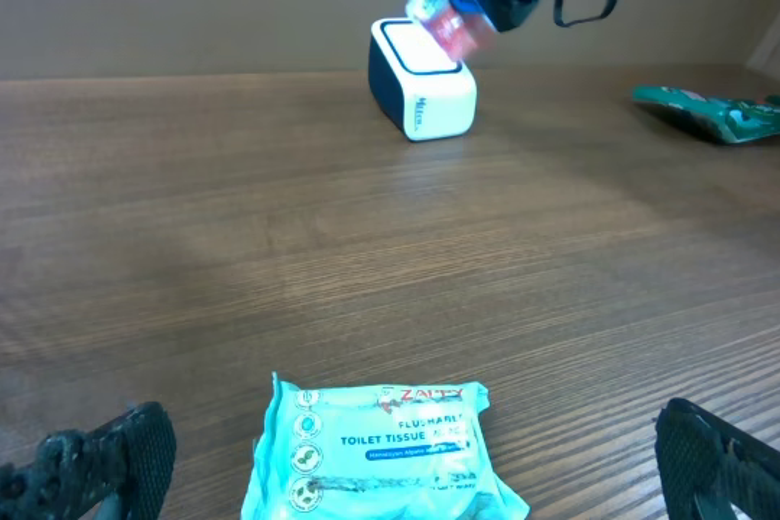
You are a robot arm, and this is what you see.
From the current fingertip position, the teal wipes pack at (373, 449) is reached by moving 2.0 cm left, 10.4 cm down and 8.7 cm forward.
